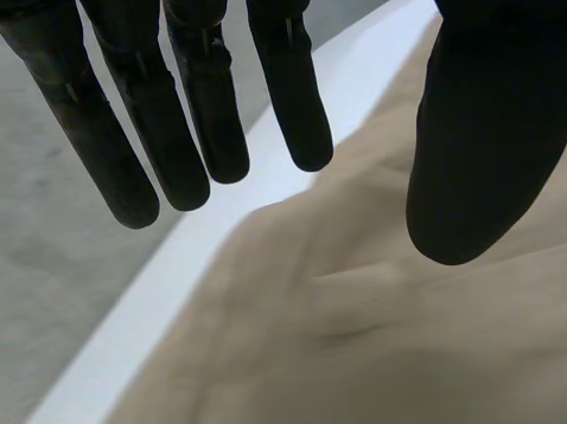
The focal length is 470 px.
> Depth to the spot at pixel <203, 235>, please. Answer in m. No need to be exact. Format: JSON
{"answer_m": 0.53}
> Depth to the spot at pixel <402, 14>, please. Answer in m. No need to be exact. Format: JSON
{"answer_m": 0.65}
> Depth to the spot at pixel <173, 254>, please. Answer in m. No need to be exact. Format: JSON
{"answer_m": 0.55}
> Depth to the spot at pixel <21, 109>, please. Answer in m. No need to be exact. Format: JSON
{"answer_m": 0.53}
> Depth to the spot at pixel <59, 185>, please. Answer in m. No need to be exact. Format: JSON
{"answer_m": 0.54}
